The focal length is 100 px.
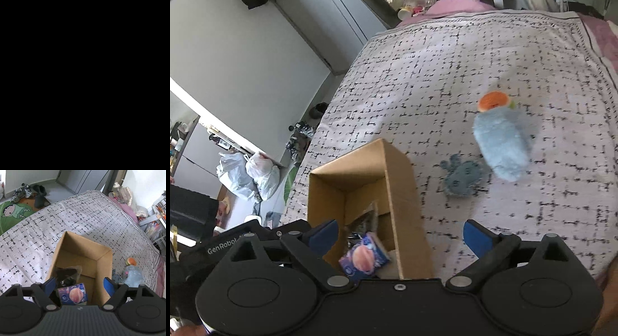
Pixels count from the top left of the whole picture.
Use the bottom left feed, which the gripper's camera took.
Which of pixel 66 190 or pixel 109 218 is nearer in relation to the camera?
pixel 109 218

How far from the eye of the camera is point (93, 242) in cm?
28.7

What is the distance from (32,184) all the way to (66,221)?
3.994ft

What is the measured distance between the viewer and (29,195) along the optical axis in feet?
2.933

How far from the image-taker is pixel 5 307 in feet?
0.143

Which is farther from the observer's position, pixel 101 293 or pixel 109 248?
pixel 109 248

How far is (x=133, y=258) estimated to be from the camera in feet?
1.545

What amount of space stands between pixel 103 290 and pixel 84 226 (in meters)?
0.289

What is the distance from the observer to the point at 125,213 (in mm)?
713

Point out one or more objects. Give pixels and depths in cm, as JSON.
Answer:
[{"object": "peach-printed tissue pack", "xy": [73, 294], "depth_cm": 23.1}, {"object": "cardboard box", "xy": [104, 267], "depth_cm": 30.5}]

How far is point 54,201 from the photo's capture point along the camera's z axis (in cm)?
109.2

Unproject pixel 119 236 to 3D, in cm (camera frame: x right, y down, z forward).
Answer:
(20.5, -9.6, 51.7)

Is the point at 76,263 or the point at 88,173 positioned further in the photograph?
the point at 88,173

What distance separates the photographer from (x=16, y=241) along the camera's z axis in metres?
0.267

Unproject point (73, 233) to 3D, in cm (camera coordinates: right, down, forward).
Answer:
(-2.5, -5.6, 27.1)

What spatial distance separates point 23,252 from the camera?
0.270m

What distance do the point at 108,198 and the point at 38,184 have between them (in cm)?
111.3

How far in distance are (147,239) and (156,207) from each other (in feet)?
1.232
